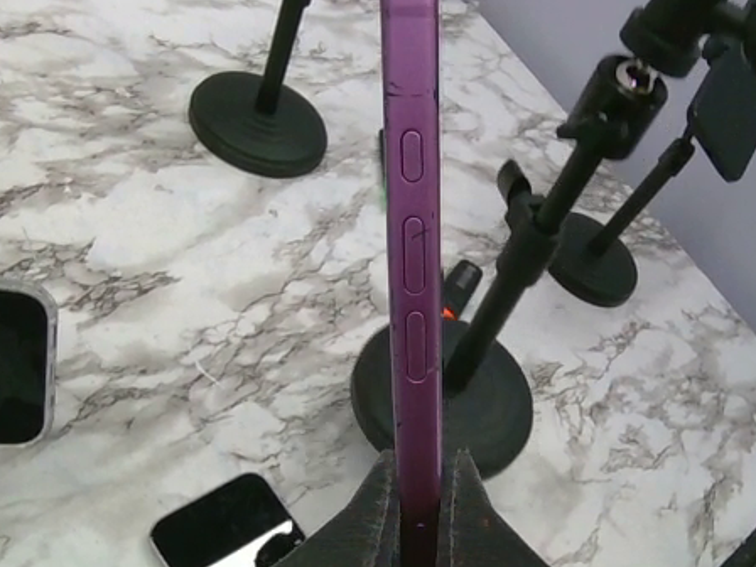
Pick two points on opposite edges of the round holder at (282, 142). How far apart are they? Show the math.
True span ≈ 10.8 cm
Edges: (191, 101), (324, 150)
Span in pixels = √((324 - 191)² + (150 - 101)²) = 142 px
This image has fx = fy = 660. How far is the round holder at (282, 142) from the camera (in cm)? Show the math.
Distance = focal length · true span / span in pixels = 660 · 10.8 / 142 = 50.2 cm
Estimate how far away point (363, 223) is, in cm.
55.3
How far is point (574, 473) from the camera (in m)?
0.510
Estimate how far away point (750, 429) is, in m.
0.643
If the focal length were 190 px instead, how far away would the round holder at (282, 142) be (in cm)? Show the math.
Distance = focal length · true span / span in pixels = 190 · 10.8 / 142 = 14.5 cm
